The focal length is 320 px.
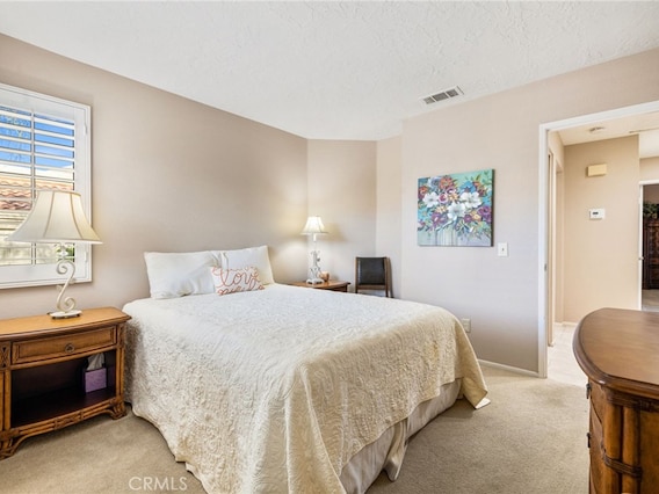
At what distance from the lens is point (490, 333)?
307cm

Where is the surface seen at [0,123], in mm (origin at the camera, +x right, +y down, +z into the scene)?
(-2164, -812, 2082)

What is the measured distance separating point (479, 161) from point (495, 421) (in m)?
2.22

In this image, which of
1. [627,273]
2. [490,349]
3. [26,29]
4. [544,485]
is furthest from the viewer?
[627,273]

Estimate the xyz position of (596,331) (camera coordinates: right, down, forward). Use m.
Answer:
(0.78, 0.25, 0.95)

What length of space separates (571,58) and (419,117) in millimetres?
1357

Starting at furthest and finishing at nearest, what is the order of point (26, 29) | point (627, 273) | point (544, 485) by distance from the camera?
1. point (627, 273)
2. point (26, 29)
3. point (544, 485)

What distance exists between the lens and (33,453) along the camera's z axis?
1764mm

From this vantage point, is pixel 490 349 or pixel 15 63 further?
pixel 490 349

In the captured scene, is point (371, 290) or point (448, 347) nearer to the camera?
point (448, 347)

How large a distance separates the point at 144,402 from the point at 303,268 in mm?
2502

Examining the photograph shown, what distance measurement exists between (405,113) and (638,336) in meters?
3.05

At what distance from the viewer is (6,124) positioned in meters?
2.11

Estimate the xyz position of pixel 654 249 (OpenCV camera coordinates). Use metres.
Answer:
(7.98, 0.07, 8.00)

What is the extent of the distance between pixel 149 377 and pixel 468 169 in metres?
3.18

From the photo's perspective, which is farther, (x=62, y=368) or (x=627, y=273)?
(x=627, y=273)

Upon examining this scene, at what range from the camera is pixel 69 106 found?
238cm

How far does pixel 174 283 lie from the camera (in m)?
2.59

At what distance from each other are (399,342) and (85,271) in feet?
7.78

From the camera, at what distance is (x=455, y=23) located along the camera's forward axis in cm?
202

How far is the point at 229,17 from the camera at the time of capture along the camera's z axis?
196cm

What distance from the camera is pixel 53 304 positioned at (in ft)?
7.54

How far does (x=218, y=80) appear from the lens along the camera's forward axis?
2731 mm
